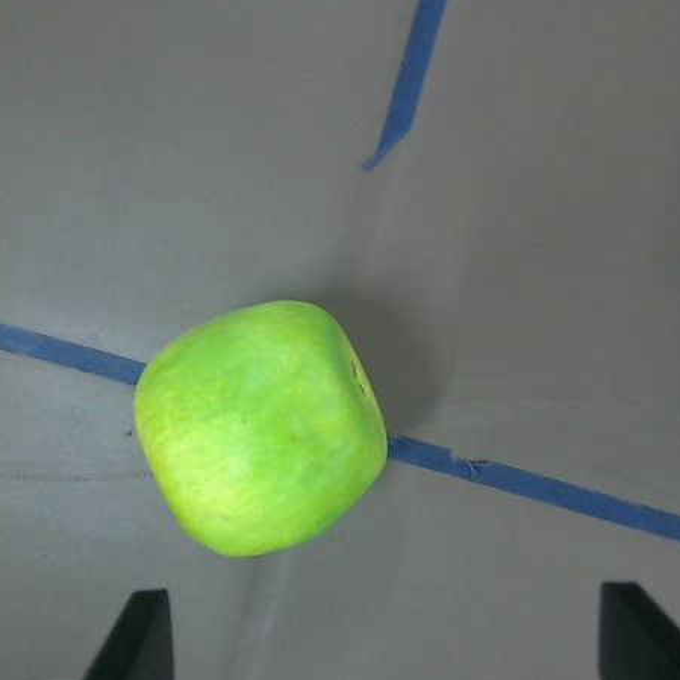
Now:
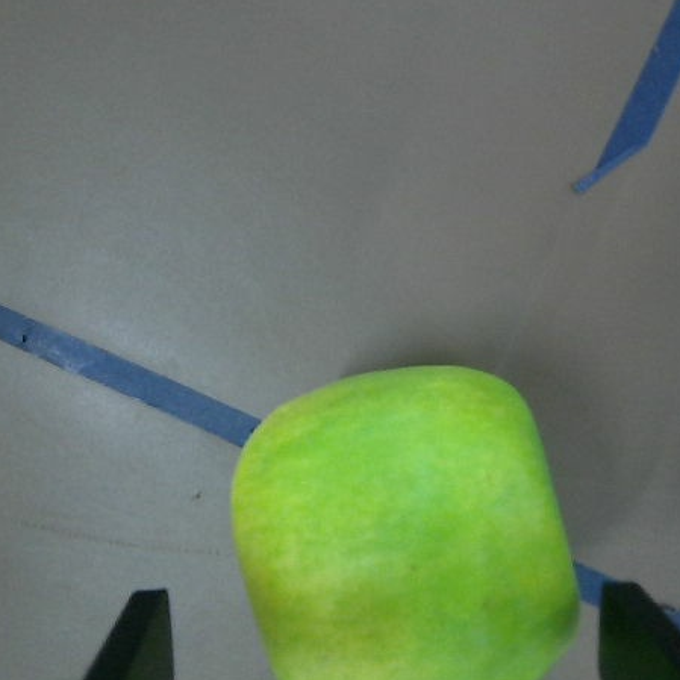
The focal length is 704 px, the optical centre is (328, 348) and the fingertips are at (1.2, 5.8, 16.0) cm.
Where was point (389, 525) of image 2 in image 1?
[226, 398]
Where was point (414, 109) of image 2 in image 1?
[242, 124]
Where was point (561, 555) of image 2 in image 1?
[344, 404]
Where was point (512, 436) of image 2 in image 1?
[306, 334]
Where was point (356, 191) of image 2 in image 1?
[211, 189]
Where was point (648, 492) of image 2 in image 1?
[453, 380]
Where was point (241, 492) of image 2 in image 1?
[138, 400]
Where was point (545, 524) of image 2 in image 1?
[330, 385]
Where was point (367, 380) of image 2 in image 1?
[219, 317]
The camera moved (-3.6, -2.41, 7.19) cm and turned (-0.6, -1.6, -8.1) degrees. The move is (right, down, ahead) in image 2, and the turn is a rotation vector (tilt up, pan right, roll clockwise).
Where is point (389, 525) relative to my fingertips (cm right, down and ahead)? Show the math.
In image 1: (226, 398)
Lens distortion: small
With the camera's turn undone = (226, 398) rotated by (0.6, 1.6, 8.1) degrees = (241, 377)
Parallax in x = 241 - 389 = -148 px
Pixels from centre = 241 - 328 = -87 px
Depth = (focal length × move right - pixels from centre × move ahead) / parallax = (704 × (-3.6) - (-87) × 7.19) / (-148) = (-2534.4 - (-625.53)) / (-148) = -1908.87 / (-148) = 12.9 cm
Right of the camera = (x - centre x) × depth / focal length = (389 - 328) × 12.9 / 704 = 1.1 cm
Down from the camera = (y - centre y) × depth / focal length = (525 - 348) × 12.9 / 704 = 3.2 cm
From the fingertips = (right, down, depth) - fingertips = (1.1, 3.2, 12.9) - (1.2, 5.8, 16.0) = (-0.1, -2.6, -3.1) cm
If I closed now, would that point be between the fingertips? no
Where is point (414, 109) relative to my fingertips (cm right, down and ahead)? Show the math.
In image 1: (242, 124)
Lens distortion: small
With the camera's turn undone = (242, 124) rotated by (0.6, 1.6, 8.1) degrees = (294, 108)
Parallax in x = 294 - 414 = -120 px
Pixels from centre = 294 - 328 = -34 px
Depth = (focal length × move right - pixels from centre × move ahead) / parallax = (704 × (-3.6) - (-34) × 7.19) / (-120) = (-2534.4 - (-244.46)) / (-120) = -2289.94 / (-120) = 19.1 cm
Right of the camera = (x - centre x) × depth / focal length = (414 - 328) × 19.1 / 704 = 2.3 cm
Down from the camera = (y - centre y) × depth / focal length = (109 - 348) × 19.1 / 704 = -6.5 cm
From the fingertips = (right, down, depth) - fingertips = (2.3, -6.5, 19.1) - (1.2, 5.8, 16.0) = (1.1, -12.3, 3.1) cm
If I closed now, would that point be between the fingertips? no
